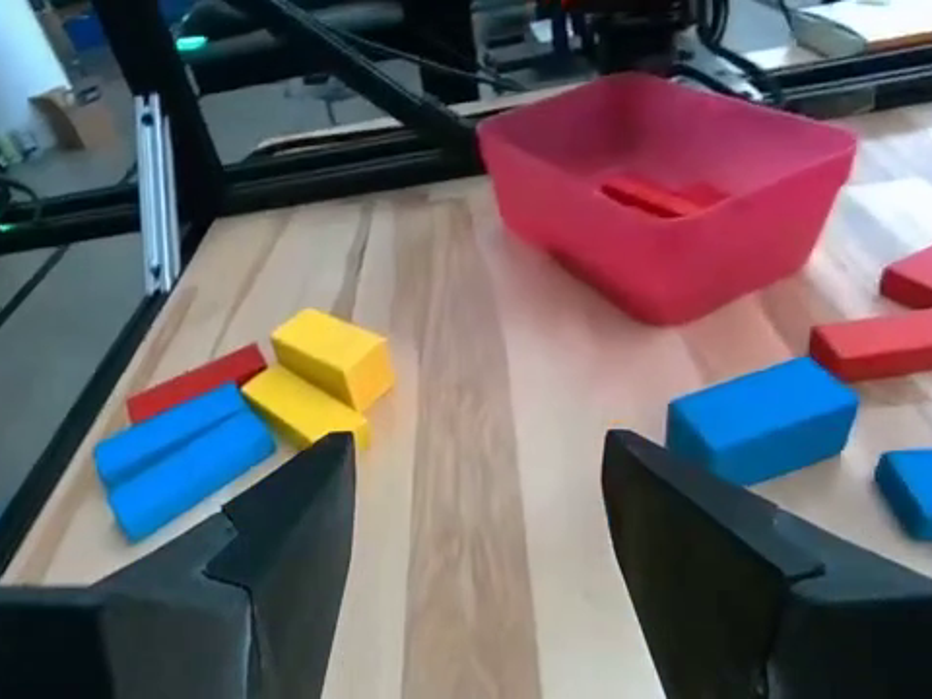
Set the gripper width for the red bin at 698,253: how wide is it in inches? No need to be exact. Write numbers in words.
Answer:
Eight inches.
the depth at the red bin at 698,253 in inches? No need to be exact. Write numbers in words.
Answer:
Eleven inches.
